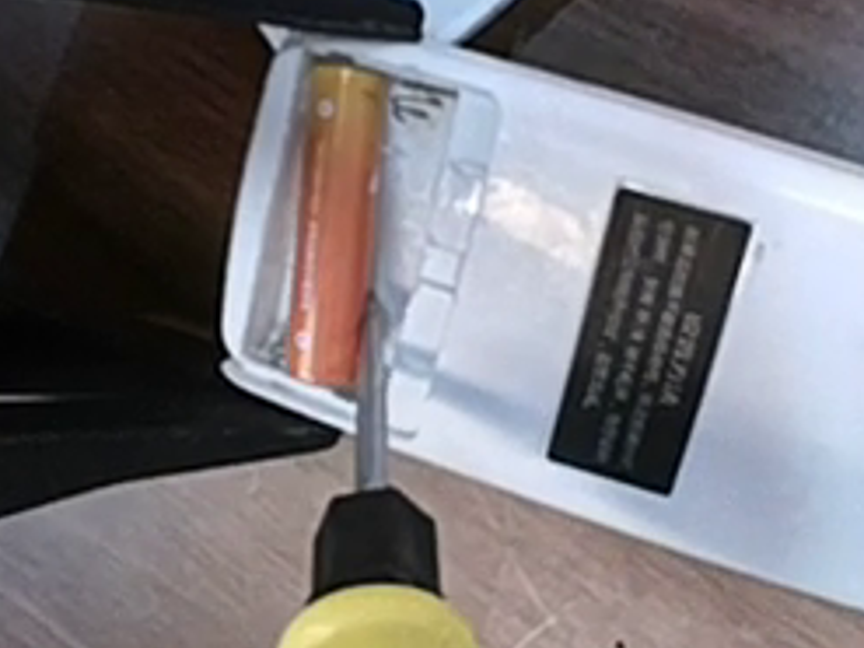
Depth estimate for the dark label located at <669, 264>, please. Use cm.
about 14 centimeters
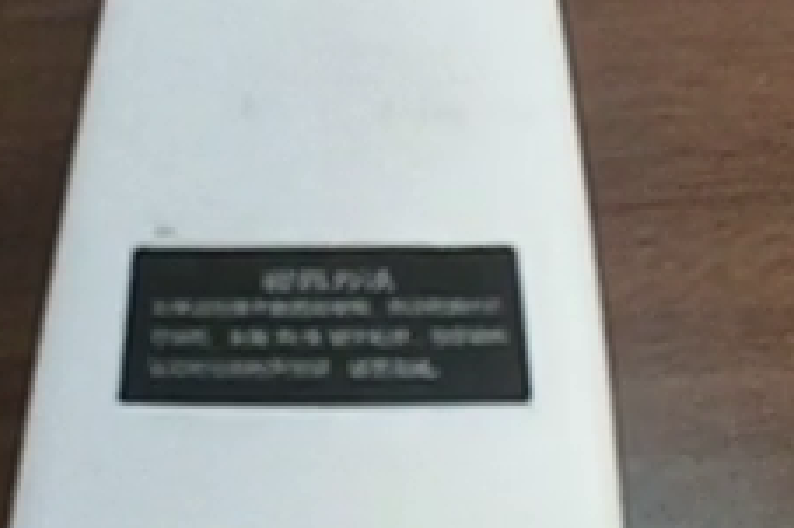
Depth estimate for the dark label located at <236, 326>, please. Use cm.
about 11 centimeters
